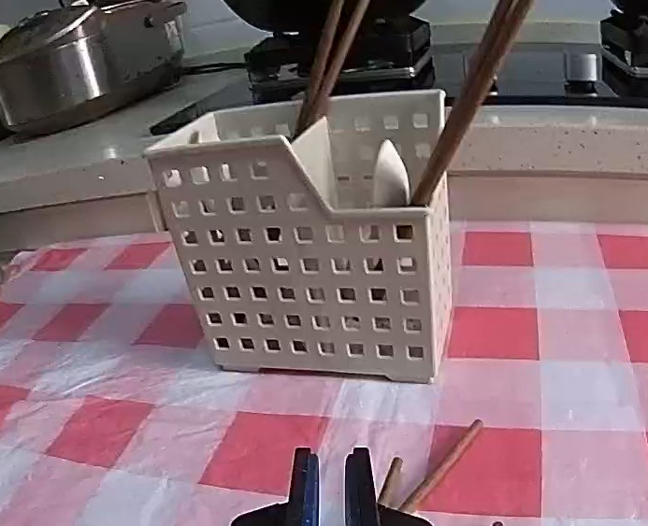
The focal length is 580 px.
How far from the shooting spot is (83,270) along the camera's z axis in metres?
0.550

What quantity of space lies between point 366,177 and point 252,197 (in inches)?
3.40

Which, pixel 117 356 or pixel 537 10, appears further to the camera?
pixel 537 10

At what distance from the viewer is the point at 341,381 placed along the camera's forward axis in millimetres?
331

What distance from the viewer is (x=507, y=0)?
0.567 ft

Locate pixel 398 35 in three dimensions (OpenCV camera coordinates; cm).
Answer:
(8.8, -27.4, 64.9)

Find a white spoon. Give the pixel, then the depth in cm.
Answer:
(389, 174), 26.8 cm

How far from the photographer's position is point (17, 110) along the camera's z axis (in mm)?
794

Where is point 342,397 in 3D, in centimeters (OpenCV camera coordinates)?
(1.1, 7.5, 31.8)

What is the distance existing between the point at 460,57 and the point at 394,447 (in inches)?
24.40

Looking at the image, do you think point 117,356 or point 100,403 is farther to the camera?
point 117,356

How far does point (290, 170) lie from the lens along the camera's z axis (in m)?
0.276

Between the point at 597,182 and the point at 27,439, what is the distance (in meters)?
0.472

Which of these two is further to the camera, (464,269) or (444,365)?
(464,269)

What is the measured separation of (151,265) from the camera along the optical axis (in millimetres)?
526

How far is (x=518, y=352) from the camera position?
1.080 feet

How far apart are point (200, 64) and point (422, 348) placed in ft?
2.904

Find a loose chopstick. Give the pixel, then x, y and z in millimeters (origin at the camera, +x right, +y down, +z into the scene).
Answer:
(433, 478), at (51, 98, 249)

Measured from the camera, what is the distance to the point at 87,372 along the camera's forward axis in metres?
0.382
